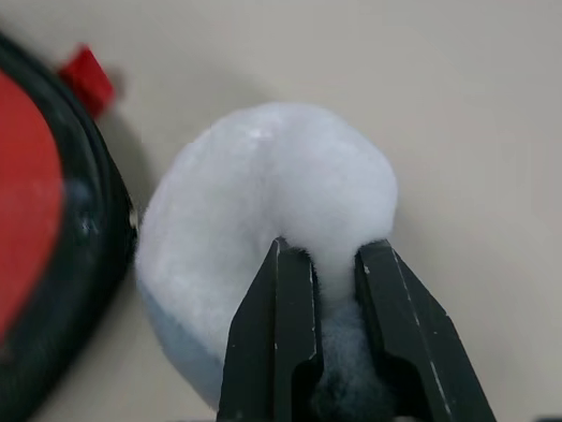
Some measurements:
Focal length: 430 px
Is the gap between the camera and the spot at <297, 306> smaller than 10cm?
Yes.
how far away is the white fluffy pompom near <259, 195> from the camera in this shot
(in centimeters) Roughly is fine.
The white fluffy pompom near <259, 195> sits about 10cm away.
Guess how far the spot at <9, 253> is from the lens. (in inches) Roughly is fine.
6in, roughly.
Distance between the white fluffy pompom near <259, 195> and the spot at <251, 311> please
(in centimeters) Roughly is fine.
Around 4cm.
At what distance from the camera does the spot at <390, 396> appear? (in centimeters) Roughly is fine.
Roughly 7cm.
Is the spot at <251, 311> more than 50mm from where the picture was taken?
Yes.
